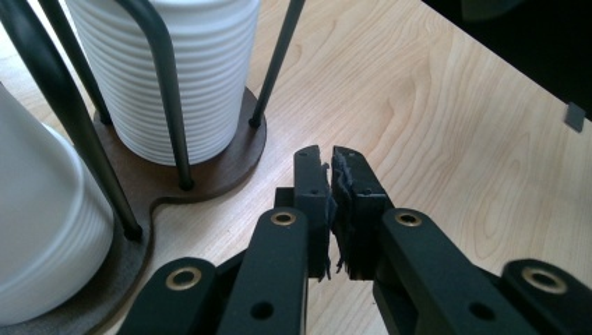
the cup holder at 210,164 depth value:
7.5 inches.
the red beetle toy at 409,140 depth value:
No red beetle toy in view.
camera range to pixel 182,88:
5.1 inches.
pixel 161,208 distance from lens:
7.1 inches.
